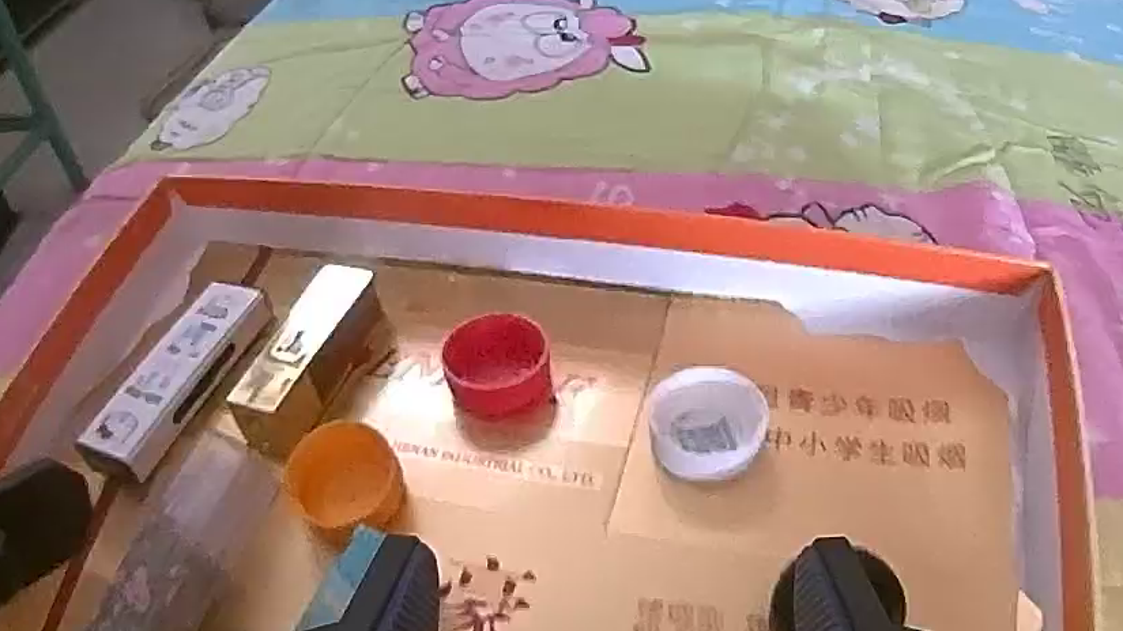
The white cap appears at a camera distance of 21.3cm.
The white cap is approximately 3.0cm in width.
